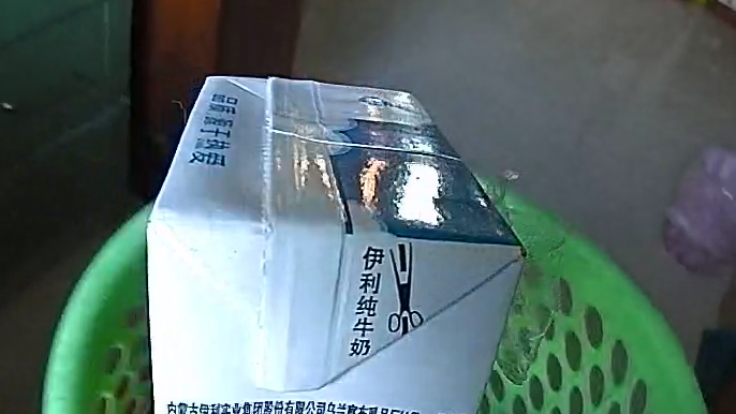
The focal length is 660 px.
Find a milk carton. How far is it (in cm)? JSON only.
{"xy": [335, 265], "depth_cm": 7.0}
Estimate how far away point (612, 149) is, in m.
1.809
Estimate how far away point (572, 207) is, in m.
1.587
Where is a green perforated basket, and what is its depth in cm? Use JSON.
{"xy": [591, 386], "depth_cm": 30.6}
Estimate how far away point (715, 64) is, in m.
2.534
